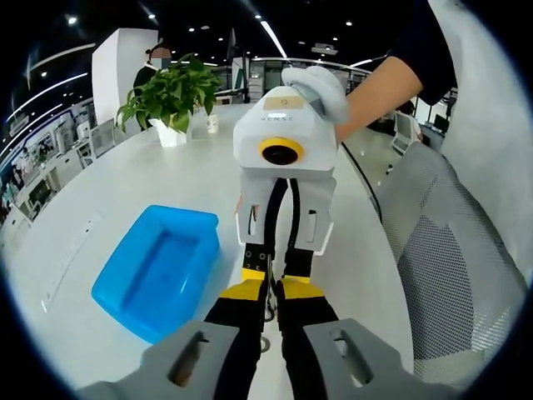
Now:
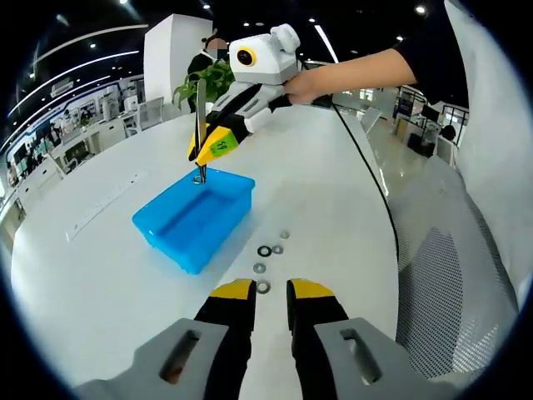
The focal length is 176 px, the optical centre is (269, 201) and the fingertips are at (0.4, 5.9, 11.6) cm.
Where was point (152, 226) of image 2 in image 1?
[114, 296]
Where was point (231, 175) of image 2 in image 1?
[189, 211]
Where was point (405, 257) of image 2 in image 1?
[396, 247]
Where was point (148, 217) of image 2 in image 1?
[106, 286]
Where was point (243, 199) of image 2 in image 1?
[207, 239]
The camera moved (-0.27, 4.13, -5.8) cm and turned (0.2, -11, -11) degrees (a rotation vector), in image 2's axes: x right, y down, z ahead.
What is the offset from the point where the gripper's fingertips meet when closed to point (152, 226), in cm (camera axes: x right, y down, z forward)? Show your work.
In image 1: (114, 296)
Lens distortion: too large to triangulate
Depth by eye ≈ 22.7 cm
Right of the camera ≈ -18.1 cm
Down from the camera ≈ 3.9 cm
From the fingertips = (right, down, depth) − fingertips = (-18.1, 3.9, 22.7) − (0.4, 5.9, 11.6) = (-18.5, -2.0, 11.1) cm
Is that point where the fingertips would close? no
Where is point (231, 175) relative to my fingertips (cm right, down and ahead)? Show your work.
In image 1: (189, 211)
Lens distortion: small
Corrected for the turn = (189, 211) rotated by (-0.2, 11, 11) degrees = (226, 200)
Parallax in y = 200 − 175 = 25 px
Pixels from centre = 200 − 201 = -1 px
Depth = (focal length × move down − pixels from centre × move ahead) ÷ parallax = (176 × 4.13 − (-1) × (-5.8)) ÷ 25 = (726.88 − 5.8) ÷ 25 = 721.08 ÷ 25 = 28.8 cm
Right of the camera = (x − centre x) × depth ÷ focal length = (231 − 269) × 28.8 ÷ 176 = -6.2 cm
Down from the camera = (y − centre y) × depth ÷ focal length = (175 − 201) × 28.8 ÷ 176 = -4.3 cm
From the fingertips = (right, down, depth) − fingertips = (-6.2, -4.3, 28.8) − (0.4, 5.9, 11.6) = (-6.6, -10.2, 17.2) cm
Is that point where the fingertips would close? no
